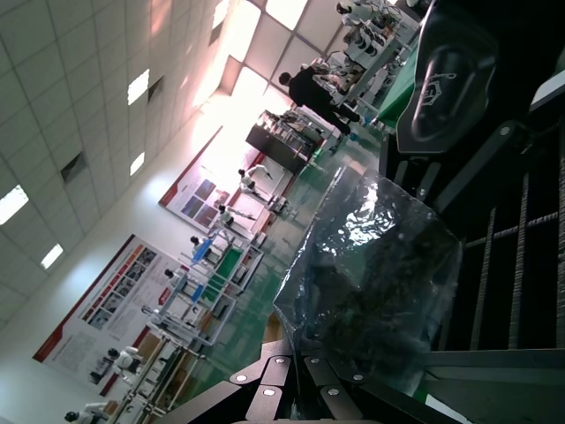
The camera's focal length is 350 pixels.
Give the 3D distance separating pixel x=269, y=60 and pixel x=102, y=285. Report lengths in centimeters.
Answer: The real-world distance between pixel x=269, y=60 and pixel x=102, y=285 is approximately 706 cm.
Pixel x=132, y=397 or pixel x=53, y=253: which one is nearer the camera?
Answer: Between pixel x=53, y=253 and pixel x=132, y=397, the nearer to the camera turns out to be pixel x=132, y=397.
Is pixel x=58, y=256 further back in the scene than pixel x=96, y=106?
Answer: yes
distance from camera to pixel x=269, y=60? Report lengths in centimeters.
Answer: The estimated depth of pixel x=269, y=60 from the camera is 938 cm.
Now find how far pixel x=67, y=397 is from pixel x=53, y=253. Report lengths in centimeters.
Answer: Pixel x=53, y=253 and pixel x=67, y=397 sit about 291 cm from each other.
